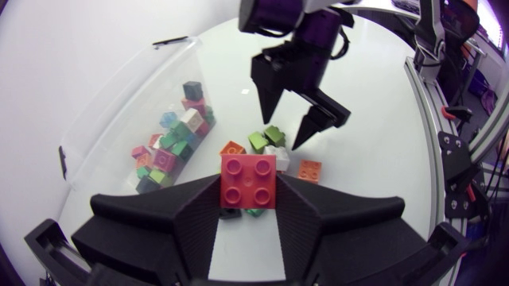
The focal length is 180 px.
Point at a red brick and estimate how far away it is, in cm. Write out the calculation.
Pixel: (248, 179)
Endpoints: (246, 209), (249, 154)
Size in pixels = √((249 − 246)² + (209 − 154)²) = 55 px
Physical size ≈ 3.3 cm
Distance from the camera = focal length × physical size ÷ size in pixels = 180 × 3.3 ÷ 55 = 10.8 cm
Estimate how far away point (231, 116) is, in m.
0.38
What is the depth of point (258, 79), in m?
0.20
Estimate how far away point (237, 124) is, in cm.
35.7
